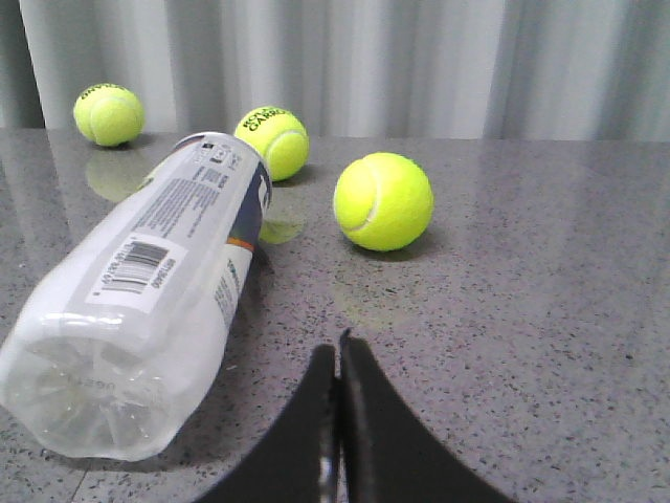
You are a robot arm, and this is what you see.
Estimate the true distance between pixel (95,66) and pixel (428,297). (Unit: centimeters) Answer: roughly 49.4 cm
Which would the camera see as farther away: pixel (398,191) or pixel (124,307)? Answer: pixel (398,191)
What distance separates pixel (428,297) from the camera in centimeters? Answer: roughly 28.8 cm
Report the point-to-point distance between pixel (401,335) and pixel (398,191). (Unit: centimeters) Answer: roughly 8.8 cm
